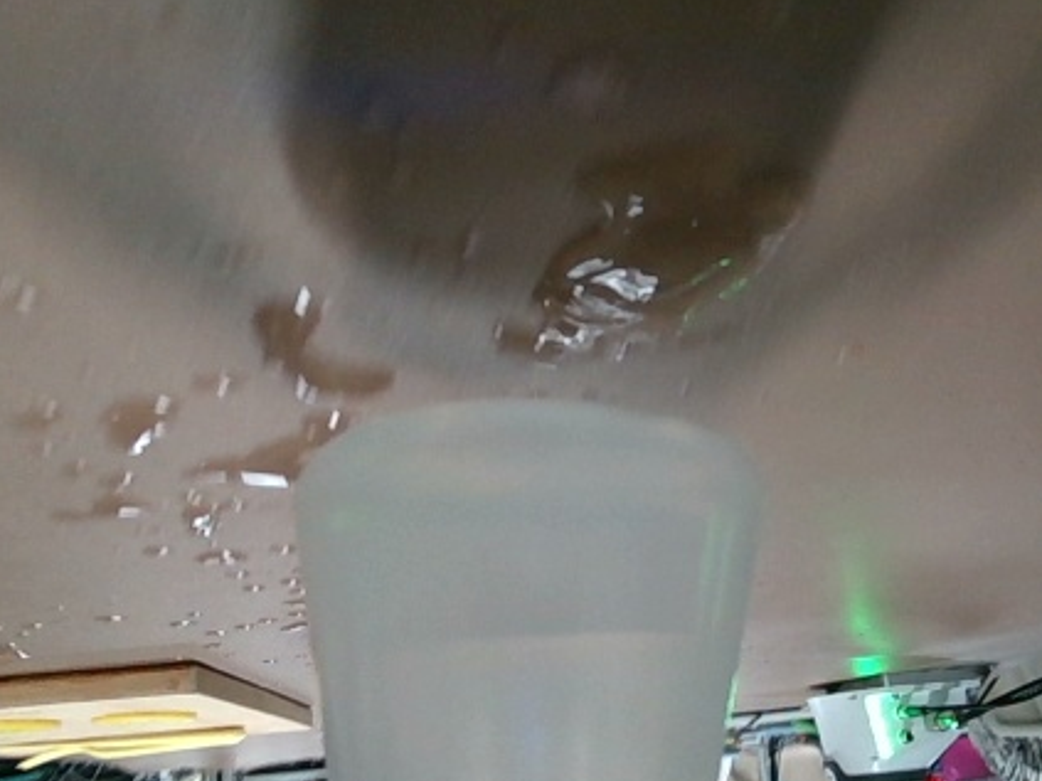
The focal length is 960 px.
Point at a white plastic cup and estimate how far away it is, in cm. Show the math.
Position in the image: (530, 570)
Endpoints: (328, 747), (720, 747)
Apparent size = 720 − 328 = 392 px
Physical size ≈ 5.2 cm
Distance = focal length × physical size / apparent size = 960 × 5.2 / 392 = 12.7 cm
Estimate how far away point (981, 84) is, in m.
0.118
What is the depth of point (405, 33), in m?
0.101
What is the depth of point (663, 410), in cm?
21.7
